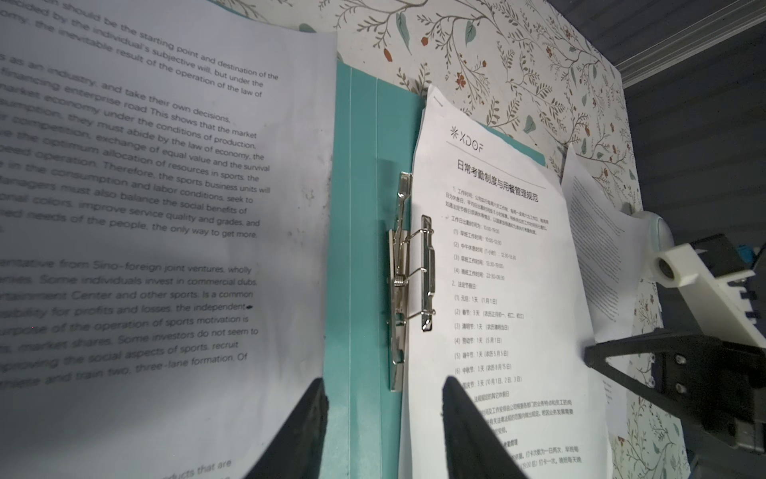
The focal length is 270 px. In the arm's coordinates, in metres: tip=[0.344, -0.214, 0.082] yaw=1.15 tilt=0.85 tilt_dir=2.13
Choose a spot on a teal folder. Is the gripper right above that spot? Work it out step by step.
Teal folder: pixel (379, 110)
Going straight down, the gripper lands at: (325, 365)
Offset right in the image ≈ 0.037 m
Offset up in the image ≈ 0.156 m
Image right, in the arm's axes = (cos(yaw), sin(yaw)) = (cos(1.15), sin(1.15)) = (0.408, 0.913)
Image up, in the arm's axes = (-sin(yaw), cos(yaw)) = (-0.913, 0.408)
Move = offset right × image right + offset up × image up = 0.037 × (0.408, 0.913) + 0.156 × (-0.913, 0.408) = (-0.127, 0.097) m
Target = tip + move = (0.344, -0.214) + (-0.127, 0.097) = (0.217, -0.117) m
Length of the move = √((-0.127)² + 0.097²) = 0.160 m
Lined up (within 0.02 m)? 0.160 ≥ 0.02, so no
